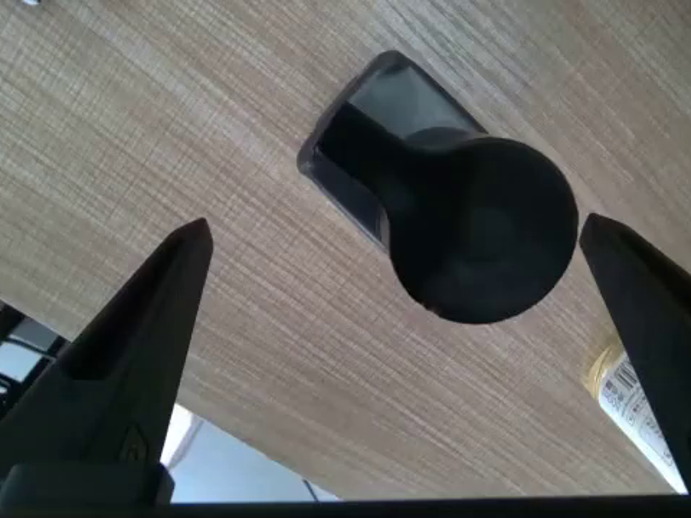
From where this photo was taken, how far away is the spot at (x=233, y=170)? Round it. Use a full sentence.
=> The range from the camera to the spot at (x=233, y=170) is 20 centimeters.
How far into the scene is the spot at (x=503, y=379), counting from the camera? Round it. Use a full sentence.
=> Relative to the camera, the spot at (x=503, y=379) sits at a depth of 23 centimeters.
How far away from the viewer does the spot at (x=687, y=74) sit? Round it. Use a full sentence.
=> The distance from the camera to the spot at (x=687, y=74) is 20 centimeters.
